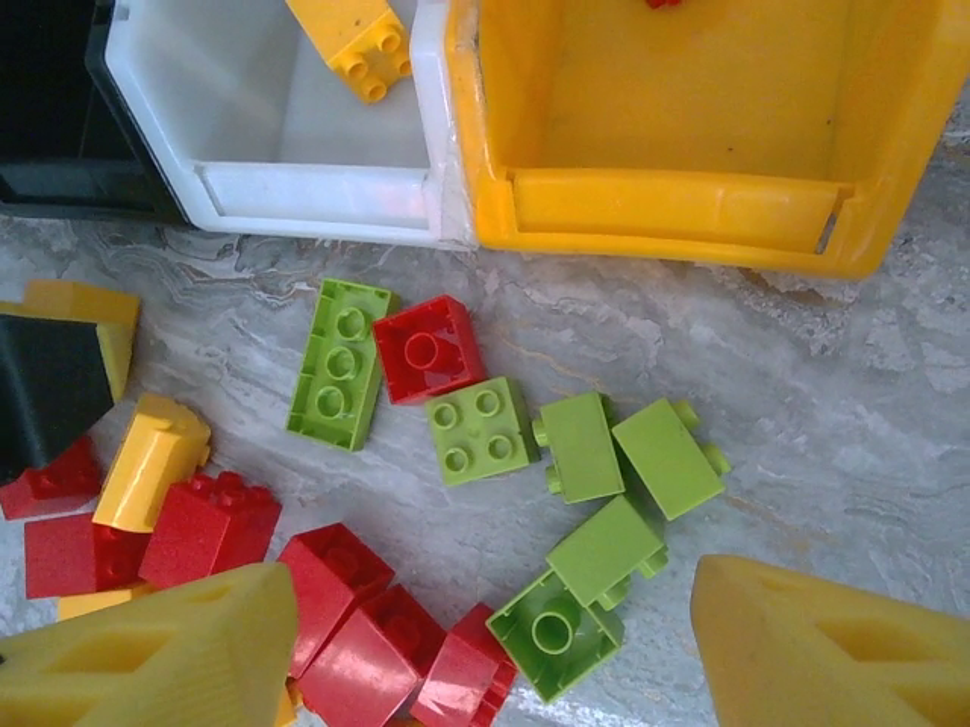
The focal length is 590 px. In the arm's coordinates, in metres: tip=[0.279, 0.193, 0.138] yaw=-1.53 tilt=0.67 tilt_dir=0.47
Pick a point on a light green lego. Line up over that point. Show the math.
Light green lego: at (570, 424)
Going straight down, the gripper lands at: (587, 523)
Offset right in the picture ≈ -0.004 m
Offset up in the picture ≈ 0.029 m
Picture right, in the arm's axes = (cos(yaw), sin(yaw)) = (cos(-1.53), sin(-1.53)) = (0.041, -0.999)
Picture up, in the arm's axes = (-sin(yaw), cos(yaw)) = (0.999, 0.041)
Move = offset right × picture right + offset up × picture up = -0.004 × (0.041, -0.999) + 0.029 × (0.999, 0.041) = (0.029, 0.005) m
New position = tip + move = (0.279, 0.193) + (0.029, 0.005) = (0.308, 0.198) m
Distance to move = √(0.029² + 0.005²) = 0.029 m
Lined up already (within 0.02 m)? 0.029 ≥ 0.02, so no
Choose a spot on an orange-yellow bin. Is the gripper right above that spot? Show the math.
Orange-yellow bin: at (732, 132)
Going straight down, the gripper lands at: (587, 523)
Offset right in the picture ≈ 0.053 m
Offset up in the picture ≈ 0.130 m
Picture right, in the arm's axes = (cos(yaw), sin(yaw)) = (cos(-1.53), sin(-1.53)) = (0.041, -0.999)
Picture up, in the arm's axes = (-sin(yaw), cos(yaw)) = (0.999, 0.041)
Move = offset right × picture right + offset up × picture up = 0.053 × (0.041, -0.999) + 0.130 × (0.999, 0.041) = (0.132, -0.048) m
New position = tip + move = (0.279, 0.193) + (0.132, -0.048) = (0.411, 0.145) m
Distance to move = √(0.132² + (-0.048)²) = 0.140 m
Lined up (within 0.02 m)? 0.140 ≥ 0.02, so no
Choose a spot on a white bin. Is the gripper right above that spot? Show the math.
White bin: at (264, 144)
Going straight down, the gripper lands at: (587, 523)
Offset right in the picture ≈ -0.133 m
Offset up in the picture ≈ 0.155 m
Picture right, in the arm's axes = (cos(yaw), sin(yaw)) = (cos(-1.53), sin(-1.53)) = (0.041, -0.999)
Picture up, in the arm's axes = (-sin(yaw), cos(yaw)) = (0.999, 0.041)
Move = offset right × picture right + offset up × picture up = -0.133 × (0.041, -0.999) + 0.155 × (0.999, 0.041) = (0.149, 0.139) m
New position = tip + move = (0.279, 0.193) + (0.149, 0.139) = (0.428, 0.332) m
Distance to move = √(0.149² + 0.139²) = 0.204 m
Lined up (within 0.02 m)? 0.204 ≥ 0.02, so no
